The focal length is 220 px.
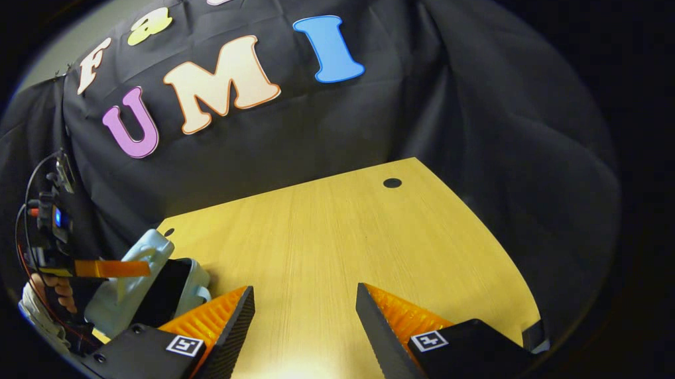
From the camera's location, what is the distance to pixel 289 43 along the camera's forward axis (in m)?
0.548

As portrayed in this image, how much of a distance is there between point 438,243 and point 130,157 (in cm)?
116.8

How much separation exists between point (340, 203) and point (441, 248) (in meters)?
0.328

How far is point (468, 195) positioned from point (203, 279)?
106.9 cm

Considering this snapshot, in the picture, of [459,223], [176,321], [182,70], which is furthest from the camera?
[182,70]

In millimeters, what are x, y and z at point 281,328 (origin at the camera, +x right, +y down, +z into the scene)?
(-89, 280, 292)

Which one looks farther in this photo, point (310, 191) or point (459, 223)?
point (310, 191)

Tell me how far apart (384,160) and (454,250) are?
0.500 m

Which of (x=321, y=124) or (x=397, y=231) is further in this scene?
(x=321, y=124)

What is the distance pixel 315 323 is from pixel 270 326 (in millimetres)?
86

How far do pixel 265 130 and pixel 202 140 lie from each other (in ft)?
0.810

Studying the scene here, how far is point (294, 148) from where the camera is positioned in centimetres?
73.3

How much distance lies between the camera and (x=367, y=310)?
11.7cm

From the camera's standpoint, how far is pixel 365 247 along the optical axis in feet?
1.479

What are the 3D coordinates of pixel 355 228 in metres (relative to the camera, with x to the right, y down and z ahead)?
(0.047, 0.109, 0.513)

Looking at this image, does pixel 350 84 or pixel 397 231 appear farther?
pixel 350 84

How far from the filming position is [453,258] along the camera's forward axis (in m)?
0.363

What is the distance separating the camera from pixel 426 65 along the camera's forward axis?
2.024 feet

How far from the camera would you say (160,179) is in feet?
2.218

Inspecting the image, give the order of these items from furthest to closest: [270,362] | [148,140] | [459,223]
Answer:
[148,140] → [459,223] → [270,362]

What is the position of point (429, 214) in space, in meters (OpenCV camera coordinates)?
(0.235, 0.067, 0.500)

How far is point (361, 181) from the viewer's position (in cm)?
72.1

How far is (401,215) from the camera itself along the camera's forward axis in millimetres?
522
